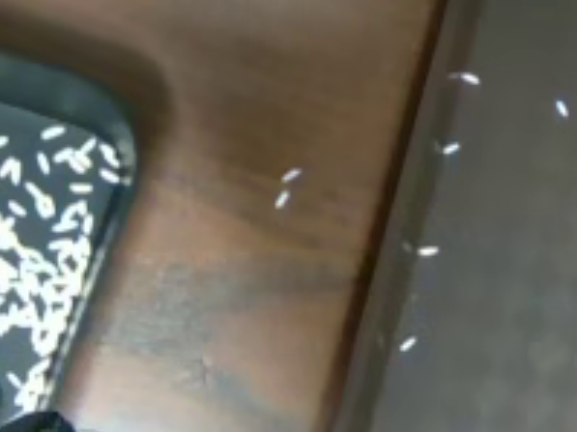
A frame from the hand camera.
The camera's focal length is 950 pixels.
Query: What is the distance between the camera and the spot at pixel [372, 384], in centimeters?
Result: About 32.7 centimeters.
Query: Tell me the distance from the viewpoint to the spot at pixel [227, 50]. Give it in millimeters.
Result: Estimated at 331 millimeters.
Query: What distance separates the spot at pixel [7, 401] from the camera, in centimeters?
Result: I'd say 31.9 centimeters.
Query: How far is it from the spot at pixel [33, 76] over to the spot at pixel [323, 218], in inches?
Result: 4.0 inches
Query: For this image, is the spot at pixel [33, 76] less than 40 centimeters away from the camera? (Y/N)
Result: Y
